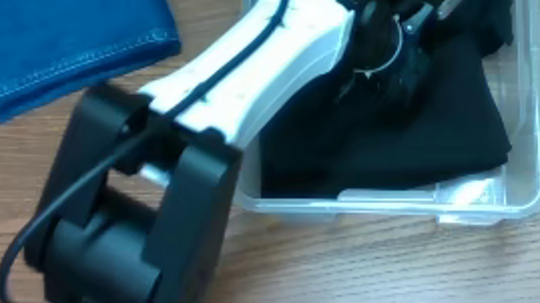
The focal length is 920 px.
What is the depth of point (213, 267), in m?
0.539
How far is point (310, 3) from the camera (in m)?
0.613
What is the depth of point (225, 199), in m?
0.495
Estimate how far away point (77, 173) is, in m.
0.491
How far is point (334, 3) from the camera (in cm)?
62.1
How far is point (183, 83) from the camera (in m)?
0.519
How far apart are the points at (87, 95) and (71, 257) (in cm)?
9.0
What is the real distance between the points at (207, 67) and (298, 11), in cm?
9.1
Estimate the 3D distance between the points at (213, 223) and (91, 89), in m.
0.097
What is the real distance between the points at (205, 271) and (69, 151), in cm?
10.4
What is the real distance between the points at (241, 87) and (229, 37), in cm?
4.7
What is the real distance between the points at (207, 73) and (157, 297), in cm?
12.9
